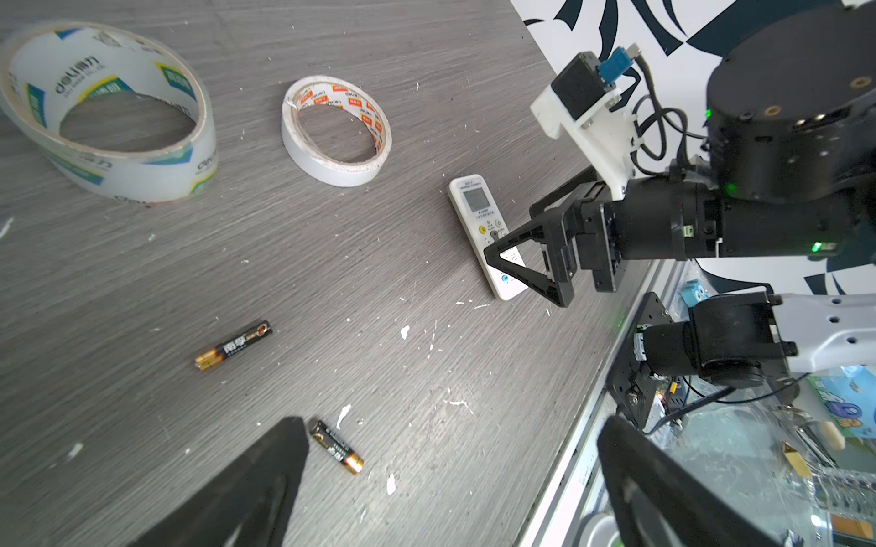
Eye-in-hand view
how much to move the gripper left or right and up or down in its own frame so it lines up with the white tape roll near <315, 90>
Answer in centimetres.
Shift 12 cm to the left and 9 cm up.
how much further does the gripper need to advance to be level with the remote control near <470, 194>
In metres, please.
Roughly 0.26 m.
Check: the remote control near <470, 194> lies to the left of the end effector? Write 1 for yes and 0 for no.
0
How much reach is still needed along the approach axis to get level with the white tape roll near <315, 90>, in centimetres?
25 cm more.
